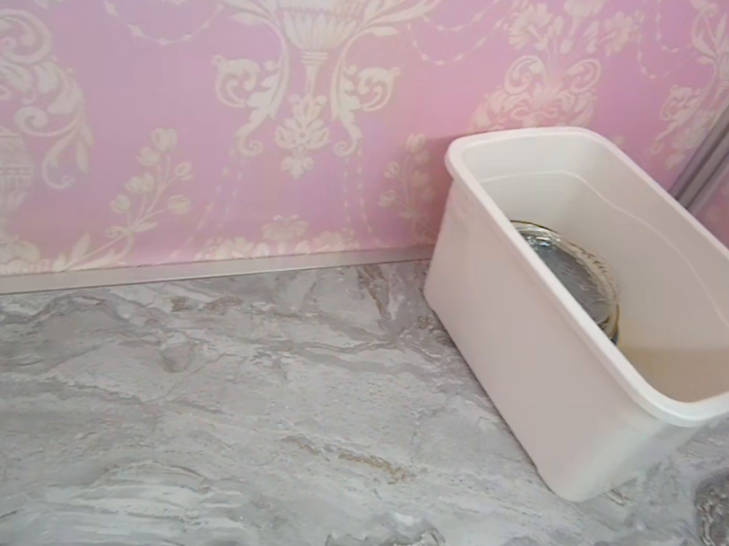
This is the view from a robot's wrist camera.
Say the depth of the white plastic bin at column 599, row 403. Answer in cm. 48.2 cm
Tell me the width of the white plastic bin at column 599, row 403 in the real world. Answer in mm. 271 mm
